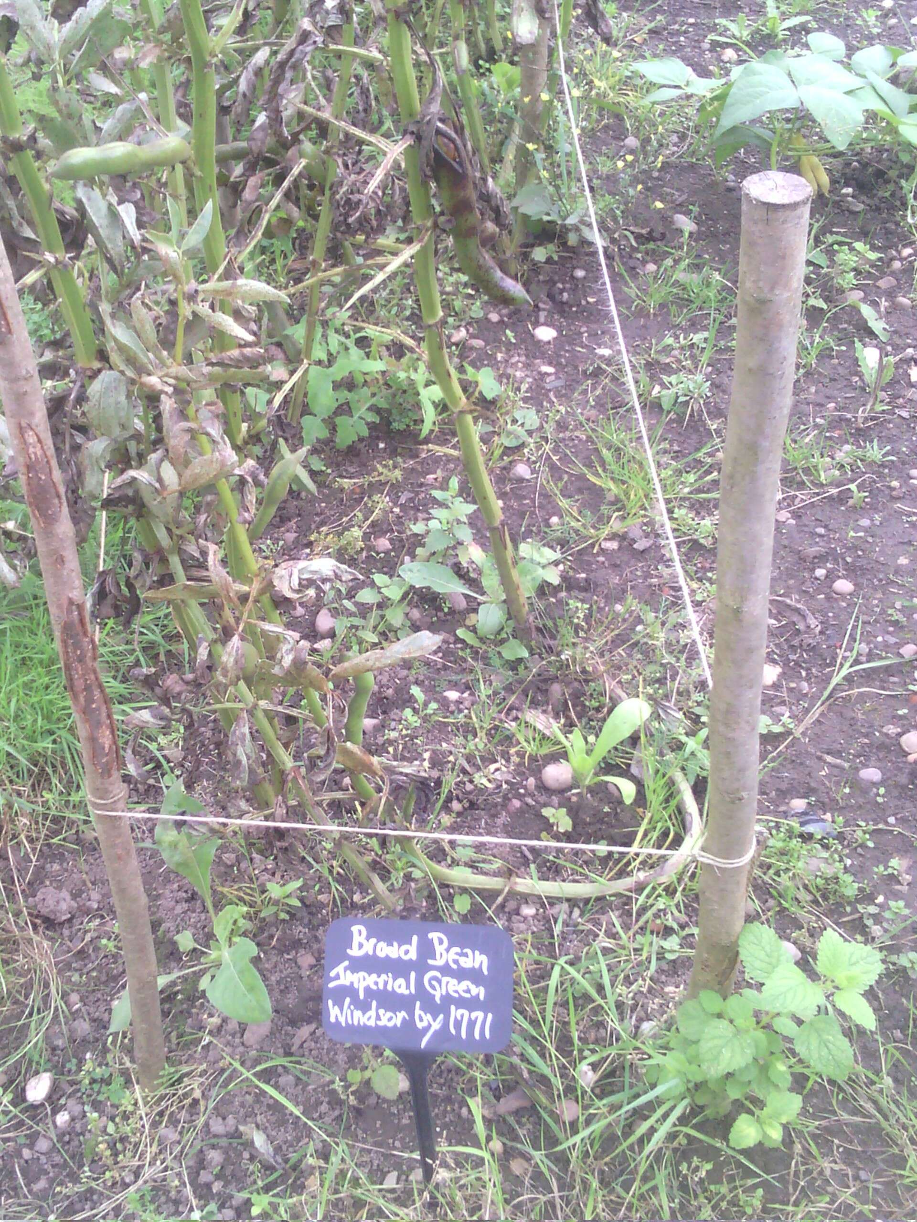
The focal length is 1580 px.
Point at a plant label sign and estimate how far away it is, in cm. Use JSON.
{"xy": [417, 997], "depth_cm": 86.7}
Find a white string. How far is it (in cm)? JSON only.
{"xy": [429, 837], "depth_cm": 98.9}
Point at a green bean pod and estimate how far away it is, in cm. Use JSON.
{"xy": [471, 227], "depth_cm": 103.8}
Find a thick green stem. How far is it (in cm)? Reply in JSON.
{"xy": [437, 328], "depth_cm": 108.8}
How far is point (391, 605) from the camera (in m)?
1.328
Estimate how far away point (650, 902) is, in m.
1.094
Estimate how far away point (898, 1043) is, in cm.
100.3
